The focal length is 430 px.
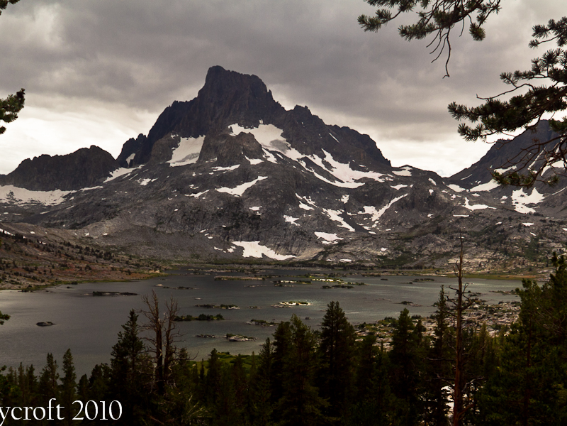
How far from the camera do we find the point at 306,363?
113ft

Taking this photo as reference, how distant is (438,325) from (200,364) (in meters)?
42.8

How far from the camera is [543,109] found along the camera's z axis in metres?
8.16

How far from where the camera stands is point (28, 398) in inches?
1755

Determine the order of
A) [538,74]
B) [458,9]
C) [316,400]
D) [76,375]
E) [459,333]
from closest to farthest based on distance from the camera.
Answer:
[458,9], [538,74], [459,333], [316,400], [76,375]

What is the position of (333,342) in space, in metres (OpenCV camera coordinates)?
(4.80, 12.63, 42.76)

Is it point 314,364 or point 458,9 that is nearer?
point 458,9

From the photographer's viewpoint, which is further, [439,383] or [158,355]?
[439,383]

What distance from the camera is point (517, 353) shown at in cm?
2331

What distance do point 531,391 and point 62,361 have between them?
245 feet

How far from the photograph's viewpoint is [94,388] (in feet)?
146

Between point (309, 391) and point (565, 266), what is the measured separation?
1993 cm

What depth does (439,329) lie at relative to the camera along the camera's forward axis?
3916 cm

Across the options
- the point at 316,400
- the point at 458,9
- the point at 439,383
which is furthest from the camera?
the point at 316,400

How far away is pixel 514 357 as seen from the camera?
76.0 feet

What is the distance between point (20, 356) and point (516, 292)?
256ft

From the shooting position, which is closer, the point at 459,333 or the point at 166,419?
the point at 459,333

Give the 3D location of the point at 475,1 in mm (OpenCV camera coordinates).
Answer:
(3598, -3964, 8358)

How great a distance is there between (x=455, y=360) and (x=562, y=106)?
7291 mm

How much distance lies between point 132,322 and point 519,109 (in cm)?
3404

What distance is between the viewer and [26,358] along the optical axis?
72.0 metres

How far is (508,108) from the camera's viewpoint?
31.0ft

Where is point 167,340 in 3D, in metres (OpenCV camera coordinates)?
(-5.48, 5.98, 20.19)
